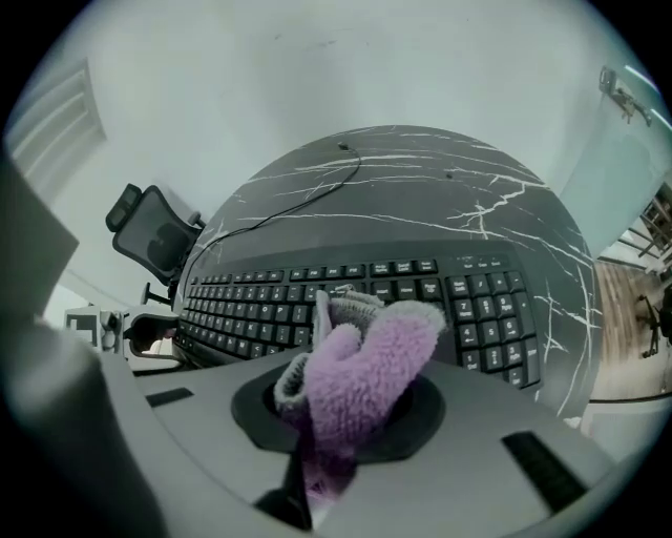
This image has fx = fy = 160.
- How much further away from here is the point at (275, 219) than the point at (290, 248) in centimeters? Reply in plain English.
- Compared with the point at (290, 248), the point at (275, 219) is farther from the lens by 4.8 cm.
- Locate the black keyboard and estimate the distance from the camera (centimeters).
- (263, 298), 15.3 cm
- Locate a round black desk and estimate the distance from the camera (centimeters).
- (420, 200), 19.5 cm
